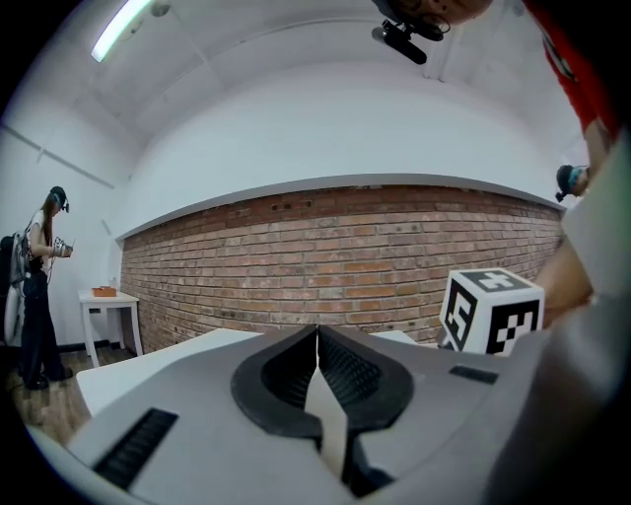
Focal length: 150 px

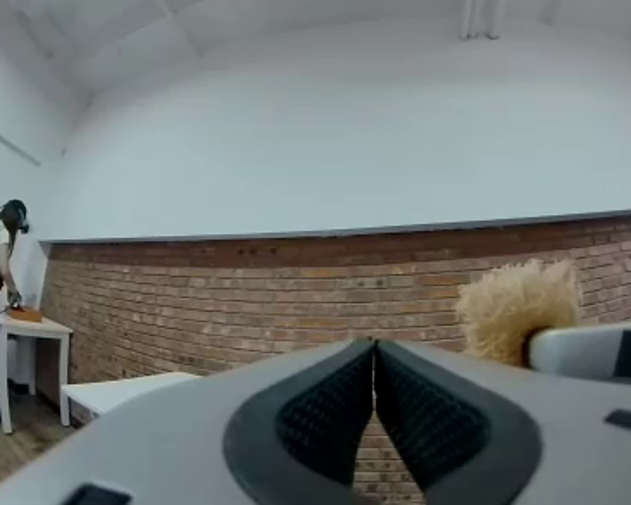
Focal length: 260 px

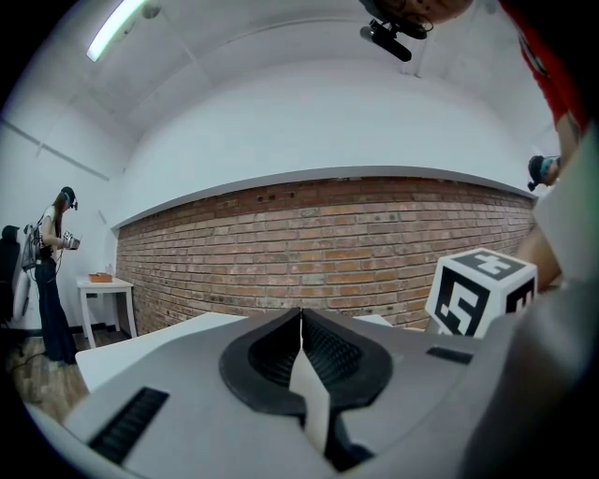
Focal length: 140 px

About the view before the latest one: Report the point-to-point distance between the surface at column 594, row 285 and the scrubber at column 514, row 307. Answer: Approximately 1.463 m
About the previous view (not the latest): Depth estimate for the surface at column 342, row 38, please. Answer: Approximately 1.466 m
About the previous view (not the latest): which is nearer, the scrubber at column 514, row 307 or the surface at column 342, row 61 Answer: The scrubber at column 514, row 307
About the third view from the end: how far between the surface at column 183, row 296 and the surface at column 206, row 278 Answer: Approximately 0.285 m
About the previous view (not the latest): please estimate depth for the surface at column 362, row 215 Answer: Approximately 1.120 m
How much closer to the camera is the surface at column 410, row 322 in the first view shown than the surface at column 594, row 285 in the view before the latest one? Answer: 0.243 m
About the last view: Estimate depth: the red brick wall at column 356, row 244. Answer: Approximately 0.675 m
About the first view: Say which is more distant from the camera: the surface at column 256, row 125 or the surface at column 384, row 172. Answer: The surface at column 256, row 125
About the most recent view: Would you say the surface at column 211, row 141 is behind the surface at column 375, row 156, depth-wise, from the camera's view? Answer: Yes
